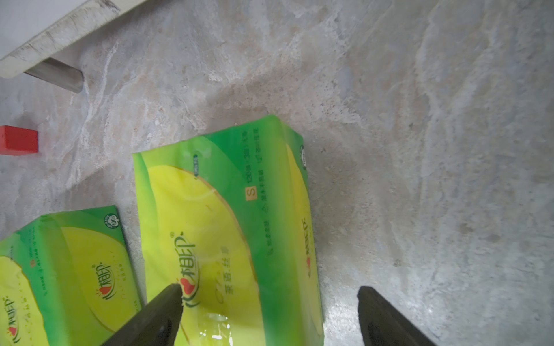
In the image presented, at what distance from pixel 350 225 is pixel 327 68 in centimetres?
10.6

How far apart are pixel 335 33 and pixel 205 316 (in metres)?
0.187

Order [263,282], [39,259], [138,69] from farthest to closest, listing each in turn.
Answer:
[138,69], [39,259], [263,282]

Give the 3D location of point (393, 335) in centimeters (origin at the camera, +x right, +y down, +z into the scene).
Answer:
(4.4, 4.9, 6.7)

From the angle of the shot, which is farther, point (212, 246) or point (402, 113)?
point (402, 113)

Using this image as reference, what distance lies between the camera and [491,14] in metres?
0.110

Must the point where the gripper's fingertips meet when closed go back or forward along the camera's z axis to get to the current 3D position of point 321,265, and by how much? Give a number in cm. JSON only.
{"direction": "forward", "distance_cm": 4.9}

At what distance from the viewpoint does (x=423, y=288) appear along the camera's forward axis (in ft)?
0.403

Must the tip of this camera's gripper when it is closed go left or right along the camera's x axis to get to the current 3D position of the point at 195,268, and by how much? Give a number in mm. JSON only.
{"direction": "left", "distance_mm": 39}

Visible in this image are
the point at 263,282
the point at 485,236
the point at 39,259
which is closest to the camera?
the point at 263,282

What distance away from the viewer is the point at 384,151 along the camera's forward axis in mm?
129

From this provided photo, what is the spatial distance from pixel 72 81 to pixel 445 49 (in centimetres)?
35.4

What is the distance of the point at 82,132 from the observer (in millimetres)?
238

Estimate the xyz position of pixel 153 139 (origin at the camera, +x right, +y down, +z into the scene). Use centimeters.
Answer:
(-11.7, -4.2, 19.8)

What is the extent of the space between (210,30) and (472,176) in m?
0.220

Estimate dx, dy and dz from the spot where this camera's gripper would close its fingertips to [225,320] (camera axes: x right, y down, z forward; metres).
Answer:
(-0.022, 0.013, 0.002)

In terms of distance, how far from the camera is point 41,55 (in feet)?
0.550

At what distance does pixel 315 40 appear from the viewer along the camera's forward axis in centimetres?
14.3

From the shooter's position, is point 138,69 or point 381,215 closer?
point 381,215

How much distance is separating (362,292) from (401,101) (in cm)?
11.1

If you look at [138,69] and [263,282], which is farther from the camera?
[138,69]

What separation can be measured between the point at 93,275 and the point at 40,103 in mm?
256

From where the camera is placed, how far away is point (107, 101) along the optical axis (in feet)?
0.726

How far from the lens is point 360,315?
0.091 m

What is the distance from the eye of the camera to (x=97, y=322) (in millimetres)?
168

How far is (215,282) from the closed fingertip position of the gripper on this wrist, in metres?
0.028

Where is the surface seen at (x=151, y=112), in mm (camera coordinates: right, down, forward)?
(-120, -67, 199)
